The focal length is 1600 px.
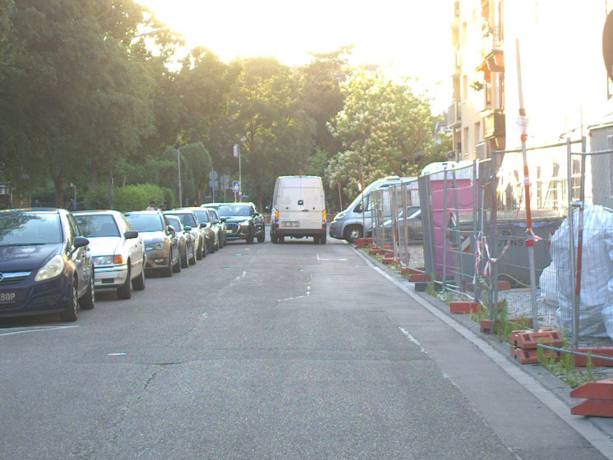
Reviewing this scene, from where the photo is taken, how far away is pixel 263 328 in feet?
61.8

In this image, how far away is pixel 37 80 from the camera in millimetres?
43625

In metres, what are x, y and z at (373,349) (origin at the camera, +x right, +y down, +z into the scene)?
(0.68, 1.21, 16.27)

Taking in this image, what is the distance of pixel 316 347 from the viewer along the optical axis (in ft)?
54.2

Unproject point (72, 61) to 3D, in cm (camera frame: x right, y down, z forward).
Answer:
(-634, -453, 4334)

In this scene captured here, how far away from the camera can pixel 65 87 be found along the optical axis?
160 feet

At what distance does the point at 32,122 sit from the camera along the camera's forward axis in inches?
1817

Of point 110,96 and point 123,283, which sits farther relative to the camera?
point 110,96

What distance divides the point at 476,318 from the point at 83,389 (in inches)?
335

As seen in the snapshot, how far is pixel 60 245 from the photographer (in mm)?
20481

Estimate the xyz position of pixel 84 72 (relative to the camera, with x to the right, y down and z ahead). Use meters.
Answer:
(-6.14, -4.33, 44.32)

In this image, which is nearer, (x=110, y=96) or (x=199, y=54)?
(x=110, y=96)

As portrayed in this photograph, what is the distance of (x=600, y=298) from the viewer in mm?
16391

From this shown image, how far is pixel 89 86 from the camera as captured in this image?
4418 centimetres

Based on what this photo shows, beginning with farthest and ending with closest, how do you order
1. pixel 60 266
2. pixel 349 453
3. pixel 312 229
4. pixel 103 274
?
pixel 312 229 > pixel 103 274 > pixel 60 266 > pixel 349 453

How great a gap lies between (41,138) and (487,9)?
128 ft

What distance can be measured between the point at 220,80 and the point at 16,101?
2562cm

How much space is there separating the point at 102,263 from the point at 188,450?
15.2 meters

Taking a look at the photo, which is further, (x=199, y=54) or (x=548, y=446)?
(x=199, y=54)

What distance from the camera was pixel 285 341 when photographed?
17.2 m

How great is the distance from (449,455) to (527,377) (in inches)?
172

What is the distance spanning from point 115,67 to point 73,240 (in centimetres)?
2468

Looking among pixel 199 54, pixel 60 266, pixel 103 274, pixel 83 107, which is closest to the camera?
pixel 60 266
